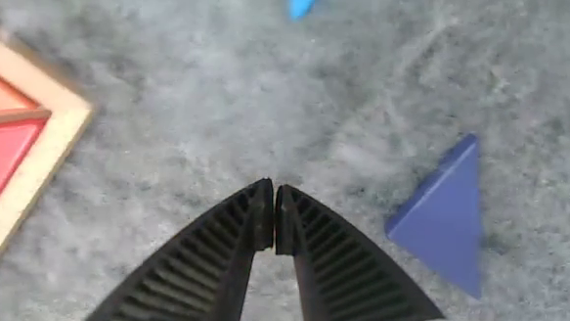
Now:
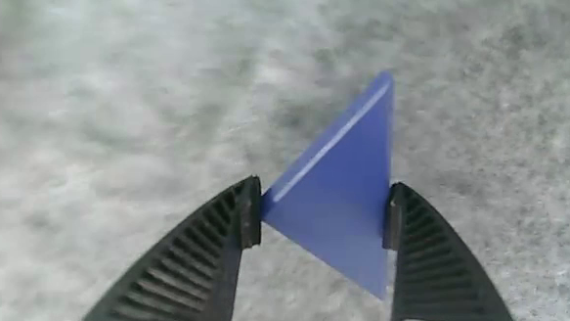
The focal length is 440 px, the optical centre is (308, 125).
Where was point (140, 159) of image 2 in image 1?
hidden
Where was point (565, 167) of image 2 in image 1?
out of view
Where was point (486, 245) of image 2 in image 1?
[523, 298]
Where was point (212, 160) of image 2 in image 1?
hidden
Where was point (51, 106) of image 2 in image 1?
[152, 168]
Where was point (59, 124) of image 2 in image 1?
[156, 184]
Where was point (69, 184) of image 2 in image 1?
[159, 235]
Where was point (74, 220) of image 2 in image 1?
hidden
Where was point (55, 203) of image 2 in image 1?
[144, 251]
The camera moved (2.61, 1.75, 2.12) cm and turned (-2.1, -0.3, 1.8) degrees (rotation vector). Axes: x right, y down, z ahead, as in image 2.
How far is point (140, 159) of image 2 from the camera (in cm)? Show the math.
Match in image 1: hidden, so can't triangulate
Depth by eye ≈ 14.9 cm
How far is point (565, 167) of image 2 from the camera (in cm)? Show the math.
Match in image 1: out of view, so can't triangulate
Depth by eye ≈ 15.5 cm
